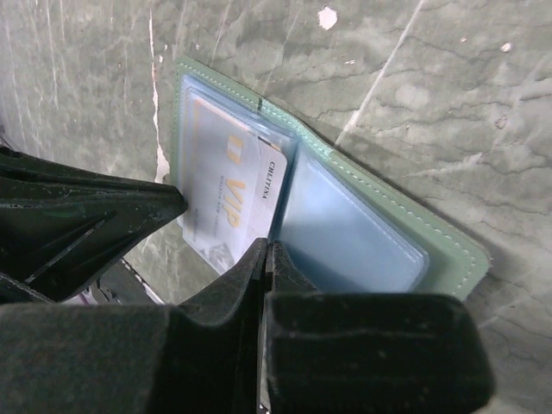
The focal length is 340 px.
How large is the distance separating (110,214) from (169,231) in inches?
3.07

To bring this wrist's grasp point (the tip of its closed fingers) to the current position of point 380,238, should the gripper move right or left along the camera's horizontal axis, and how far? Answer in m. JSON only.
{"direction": "right", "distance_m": 0.037}

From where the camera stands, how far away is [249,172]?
0.478 feet

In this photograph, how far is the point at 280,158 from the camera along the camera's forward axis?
0.429ft

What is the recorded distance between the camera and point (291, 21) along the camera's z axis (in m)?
0.123

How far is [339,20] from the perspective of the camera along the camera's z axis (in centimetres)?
11.0

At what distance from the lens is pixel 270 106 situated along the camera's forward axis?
5.51 inches

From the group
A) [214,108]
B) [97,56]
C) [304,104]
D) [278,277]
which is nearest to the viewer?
[278,277]

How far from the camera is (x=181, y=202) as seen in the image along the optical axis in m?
0.190

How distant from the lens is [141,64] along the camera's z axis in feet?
0.665

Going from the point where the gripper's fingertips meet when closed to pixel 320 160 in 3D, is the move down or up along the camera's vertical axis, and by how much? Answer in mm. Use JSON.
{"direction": "up", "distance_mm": 33}

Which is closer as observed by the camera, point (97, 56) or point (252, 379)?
point (252, 379)

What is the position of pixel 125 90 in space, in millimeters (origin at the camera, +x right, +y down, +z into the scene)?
(-105, -77, 226)

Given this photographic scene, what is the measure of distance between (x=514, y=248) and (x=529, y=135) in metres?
0.031

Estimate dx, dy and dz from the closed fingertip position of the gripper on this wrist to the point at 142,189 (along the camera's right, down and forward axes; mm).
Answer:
(-70, -25, 27)

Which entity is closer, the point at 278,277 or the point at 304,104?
the point at 278,277

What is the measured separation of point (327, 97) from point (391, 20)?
0.104 ft

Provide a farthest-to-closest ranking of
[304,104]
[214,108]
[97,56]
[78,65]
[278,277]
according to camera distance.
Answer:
1. [78,65]
2. [97,56]
3. [214,108]
4. [304,104]
5. [278,277]

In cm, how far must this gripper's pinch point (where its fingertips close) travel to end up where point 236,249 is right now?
2.6

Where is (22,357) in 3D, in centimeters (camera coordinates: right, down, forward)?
(-2.4, 1.4, 3.1)

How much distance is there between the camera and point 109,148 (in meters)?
0.275

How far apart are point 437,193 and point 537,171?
0.026 m

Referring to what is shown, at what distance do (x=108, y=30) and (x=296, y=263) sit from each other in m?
0.197

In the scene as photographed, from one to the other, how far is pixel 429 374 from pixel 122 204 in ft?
0.539

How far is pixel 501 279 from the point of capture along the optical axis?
9.9 centimetres

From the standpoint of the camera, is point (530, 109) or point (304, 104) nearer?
point (530, 109)

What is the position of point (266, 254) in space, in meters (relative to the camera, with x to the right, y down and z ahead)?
(-0.006, 0.019, 0.130)
